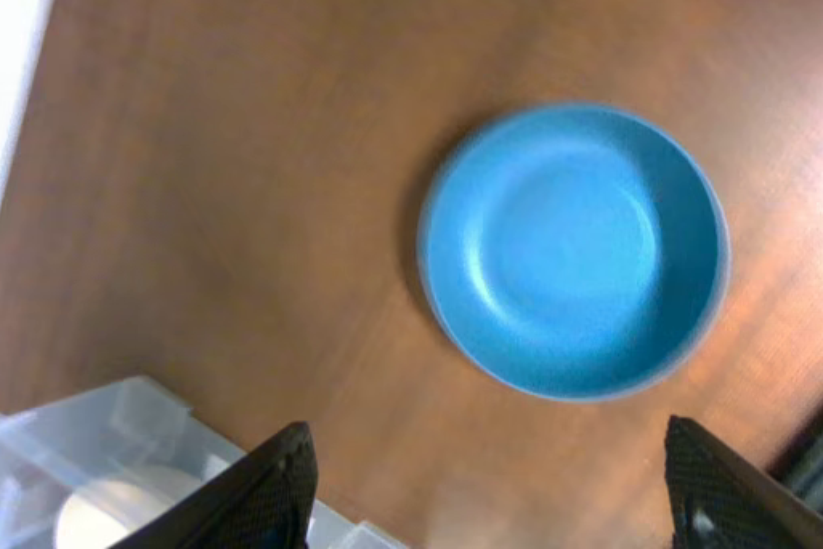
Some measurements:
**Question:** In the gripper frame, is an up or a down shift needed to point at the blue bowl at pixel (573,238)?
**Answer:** The gripper should go down.

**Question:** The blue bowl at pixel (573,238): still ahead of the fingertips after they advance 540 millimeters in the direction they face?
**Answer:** no

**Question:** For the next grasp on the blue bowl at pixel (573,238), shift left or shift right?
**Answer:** Right, that's it.

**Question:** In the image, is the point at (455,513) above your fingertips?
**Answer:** No.

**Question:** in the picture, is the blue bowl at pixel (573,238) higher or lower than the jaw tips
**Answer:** The blue bowl at pixel (573,238) is higher in the picture.

